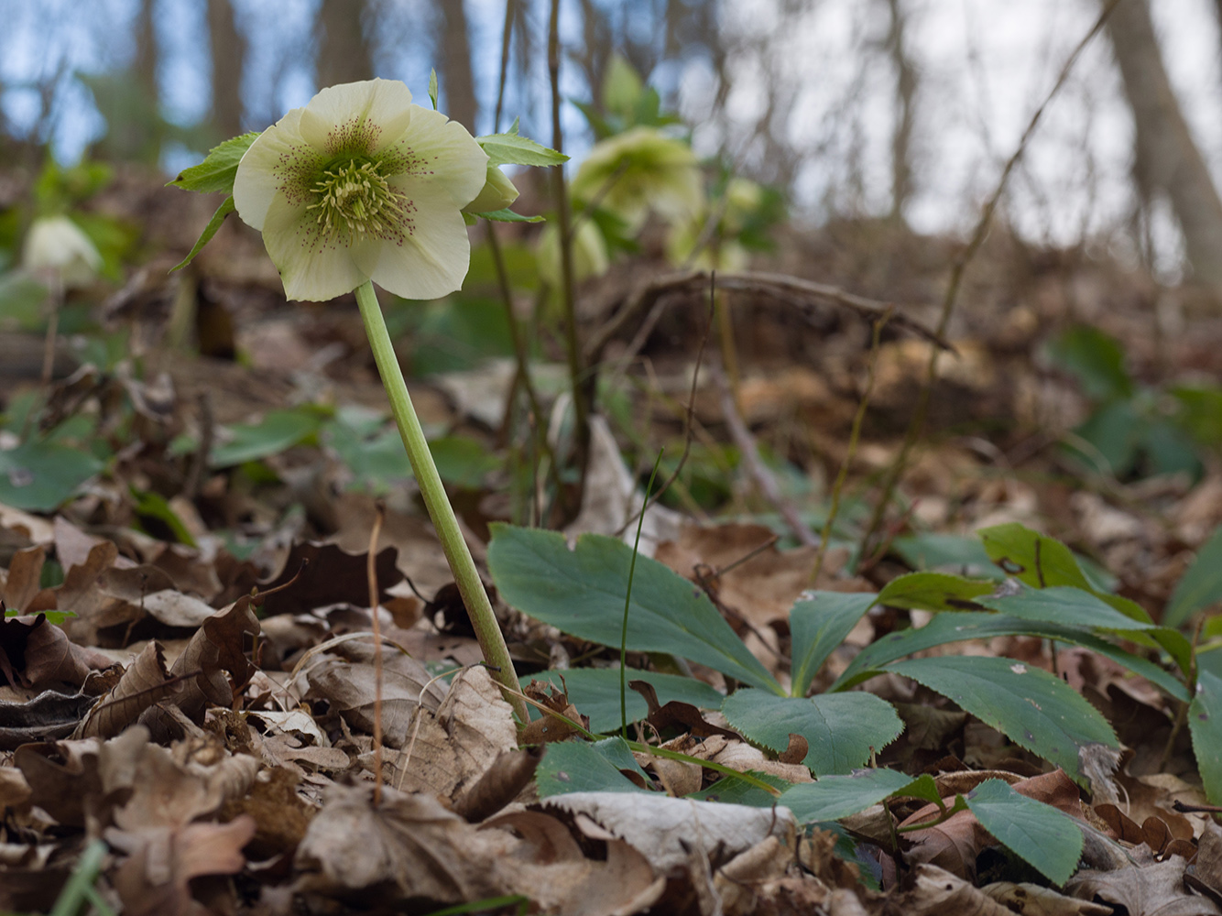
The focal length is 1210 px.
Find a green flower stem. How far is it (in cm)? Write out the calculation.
Location: (438, 504)
Endpoints: (357, 288), (522, 720)
Apparent size = √((522 − 357)² + (720 − 288)²) = 462 px
Physical size ≈ 12.3 cm
Depth = focal length × physical size ÷ apparent size = 1210 × 12.3 ÷ 462 = 32.2 cm
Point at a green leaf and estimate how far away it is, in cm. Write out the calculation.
Location: (990, 630)
Endpoints: (866, 648), (1185, 689)
Apparent size = √((1185 − 866)² + (689 − 648)²) = 322 px
Physical size ≈ 10.8 cm
Depth = focal length × physical size ÷ apparent size = 1210 × 10.8 ÷ 322 = 40.6 cm
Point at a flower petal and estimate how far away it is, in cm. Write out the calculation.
Location: (274, 170)
Endpoints: (242, 222), (300, 109)
Apparent size = √((300 − 242)² + (222 − 109)²) = 127 px
Physical size ≈ 3.3 cm
Depth = focal length × physical size ÷ apparent size = 1210 × 3.3 ÷ 127 = 31.4 cm
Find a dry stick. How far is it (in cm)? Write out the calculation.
Location: (747, 285)
Endpoints: (589, 340), (941, 336)
Apparent size = √((941 − 589)² + (340 − 336)²) = 352 px
Physical size ≈ 13.6 cm
Depth = focal length × physical size ÷ apparent size = 1210 × 13.6 ÷ 352 = 46.8 cm
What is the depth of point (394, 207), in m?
0.33
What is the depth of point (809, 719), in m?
0.35
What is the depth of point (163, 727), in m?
0.34
